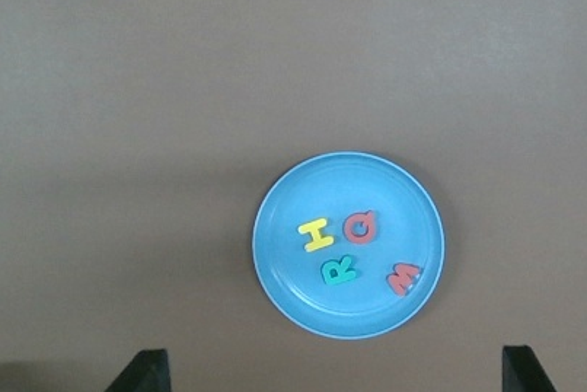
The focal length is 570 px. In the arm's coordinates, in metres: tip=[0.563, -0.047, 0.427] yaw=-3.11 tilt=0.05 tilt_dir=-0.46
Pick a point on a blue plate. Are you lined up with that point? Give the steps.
Blue plate: pixel (347, 241)
Where the gripper would land: (378, 169)
Error right in the image ≈ -0.034 m
Error up in the image ≈ -0.077 m
Image right, in the arm's axes = (cos(yaw), sin(yaw)) = (cos(-3.11), sin(-3.11)) = (-1.000, -0.032)
Image up, in the arm's axes = (-sin(yaw), cos(yaw)) = (0.032, -1.000)
Move = error right × image right + error up × image up = -0.034 × (-1.000, -0.032) + (-0.077) × (0.032, -1.000) = (0.032, 0.078) m
Goal = tip + move = (0.563, -0.047) + (0.032, 0.078) = (0.595, 0.031) m
Distance to move = √(0.032² + 0.078²) = 0.084 m
Lined up (within 0.02 m)? 0.084 ≥ 0.02, so no
